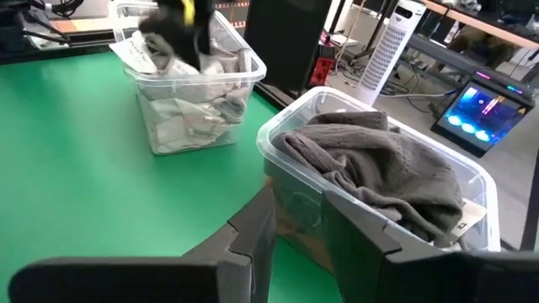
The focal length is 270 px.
Q: How long is it, the dark grey towel located at (369, 159) (centimetres)?
A: 18.5cm
Q: What is the direct line distance between the white tower fan located at (388, 45) and the dark grey towel located at (369, 159) (centimetres)?
A: 188.8cm
